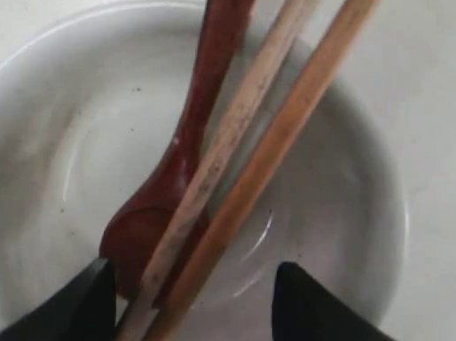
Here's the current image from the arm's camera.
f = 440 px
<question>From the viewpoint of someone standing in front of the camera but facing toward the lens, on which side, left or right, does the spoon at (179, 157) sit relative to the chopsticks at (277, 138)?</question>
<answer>right</answer>
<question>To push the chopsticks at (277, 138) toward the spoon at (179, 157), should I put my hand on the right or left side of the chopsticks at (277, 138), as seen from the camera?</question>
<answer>right</answer>
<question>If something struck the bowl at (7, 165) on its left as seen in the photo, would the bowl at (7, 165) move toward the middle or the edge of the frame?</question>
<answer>the middle</answer>
